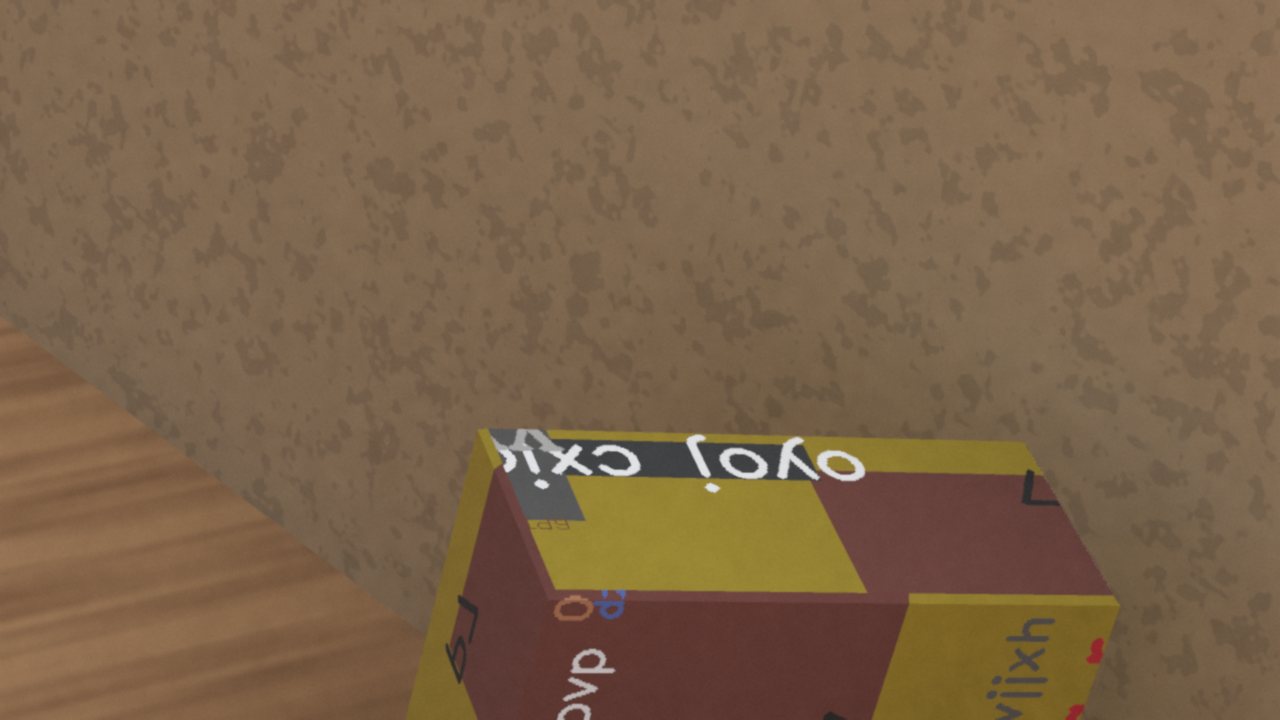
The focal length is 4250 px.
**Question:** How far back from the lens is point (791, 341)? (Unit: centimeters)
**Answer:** 53.1 centimetres

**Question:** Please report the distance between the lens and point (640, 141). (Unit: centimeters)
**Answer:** 53.8 centimetres

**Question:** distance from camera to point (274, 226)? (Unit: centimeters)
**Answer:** 58.8 centimetres

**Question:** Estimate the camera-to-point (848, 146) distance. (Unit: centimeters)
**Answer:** 51.6 centimetres

